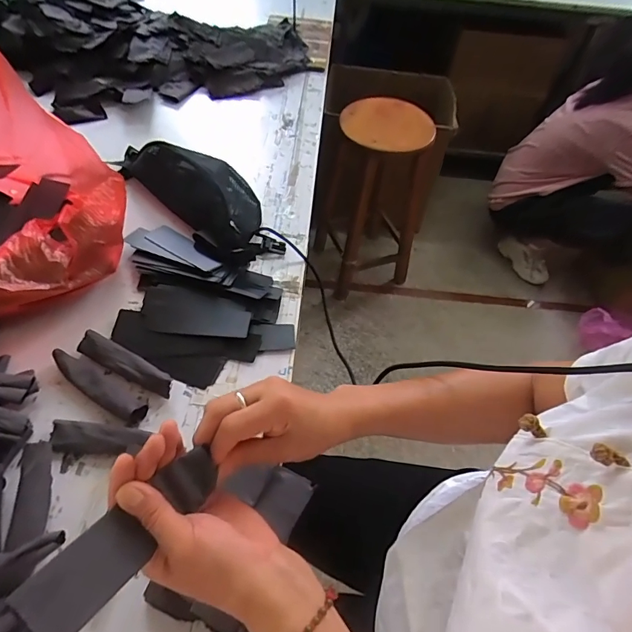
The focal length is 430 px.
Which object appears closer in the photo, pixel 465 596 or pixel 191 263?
pixel 465 596

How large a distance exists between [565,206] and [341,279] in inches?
33.16

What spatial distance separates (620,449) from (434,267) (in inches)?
62.82

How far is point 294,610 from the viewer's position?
294 mm

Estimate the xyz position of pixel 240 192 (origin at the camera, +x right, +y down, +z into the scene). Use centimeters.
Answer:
(-13.7, -22.3, 77.8)

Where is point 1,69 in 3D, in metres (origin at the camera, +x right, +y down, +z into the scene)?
(-0.461, -0.362, 0.632)

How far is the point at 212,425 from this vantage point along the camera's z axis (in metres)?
0.34

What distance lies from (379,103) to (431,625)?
51.76 inches

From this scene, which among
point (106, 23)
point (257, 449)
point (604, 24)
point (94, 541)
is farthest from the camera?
point (604, 24)

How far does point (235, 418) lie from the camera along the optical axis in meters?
0.33

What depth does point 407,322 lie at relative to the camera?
1632 millimetres

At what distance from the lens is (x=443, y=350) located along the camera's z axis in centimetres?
164.0

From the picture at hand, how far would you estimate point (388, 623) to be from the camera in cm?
41.4

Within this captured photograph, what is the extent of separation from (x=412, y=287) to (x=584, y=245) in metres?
0.64

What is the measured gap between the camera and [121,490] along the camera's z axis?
0.993 feet

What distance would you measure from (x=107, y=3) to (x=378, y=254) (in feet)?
4.19

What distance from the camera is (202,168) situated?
2.366 feet

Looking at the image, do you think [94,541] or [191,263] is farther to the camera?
[191,263]

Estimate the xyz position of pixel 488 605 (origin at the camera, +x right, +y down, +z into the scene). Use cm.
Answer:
(9.9, 16.6, 24.6)

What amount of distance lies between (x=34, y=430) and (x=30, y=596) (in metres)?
0.33

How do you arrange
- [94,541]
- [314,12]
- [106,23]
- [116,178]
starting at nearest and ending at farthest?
[94,541]
[116,178]
[106,23]
[314,12]

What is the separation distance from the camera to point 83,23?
0.98 meters

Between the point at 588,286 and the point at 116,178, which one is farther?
the point at 588,286
